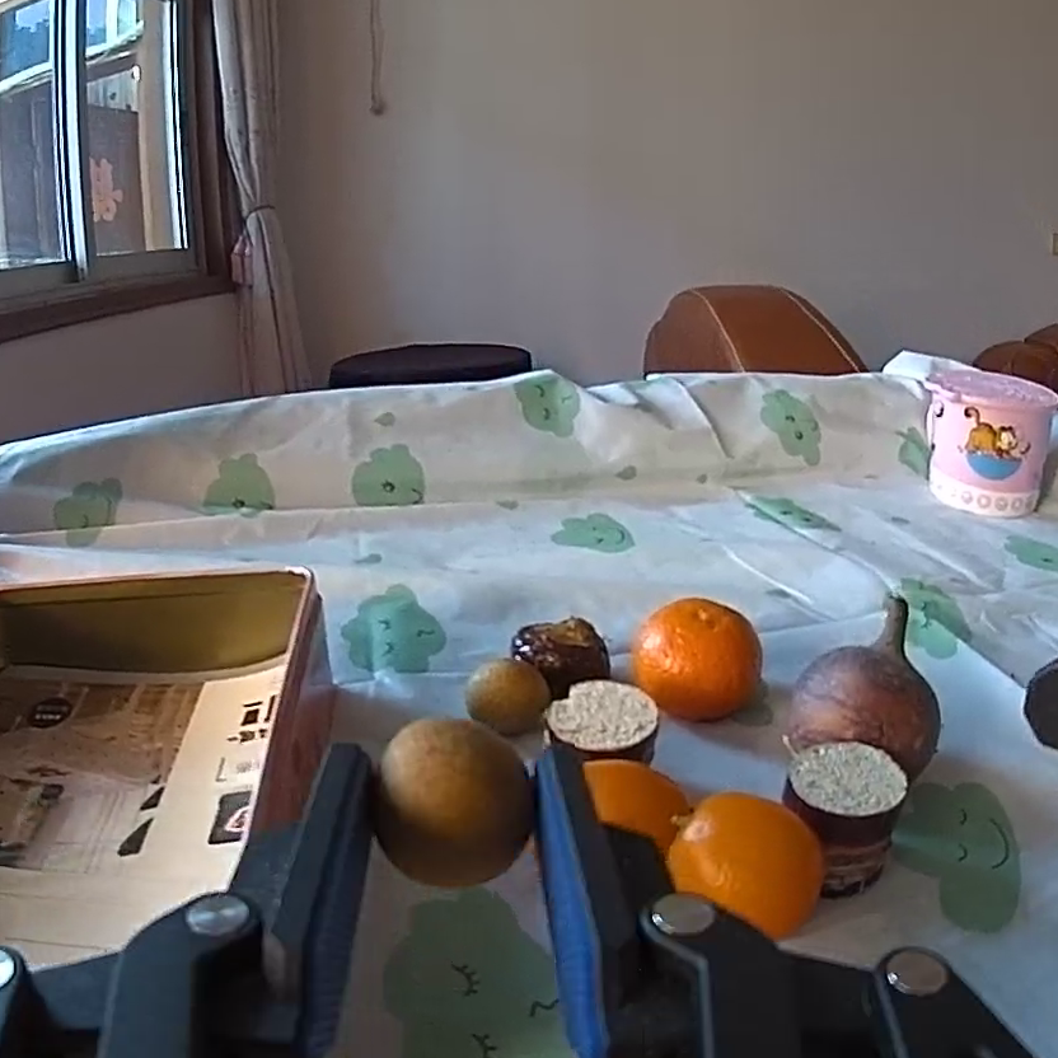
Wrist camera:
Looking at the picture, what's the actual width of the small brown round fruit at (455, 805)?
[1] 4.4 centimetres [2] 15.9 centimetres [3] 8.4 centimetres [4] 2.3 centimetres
4
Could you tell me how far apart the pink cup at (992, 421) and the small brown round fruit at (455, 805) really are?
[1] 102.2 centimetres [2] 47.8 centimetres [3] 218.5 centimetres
2
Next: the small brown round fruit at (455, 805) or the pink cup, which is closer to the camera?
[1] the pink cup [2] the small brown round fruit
2
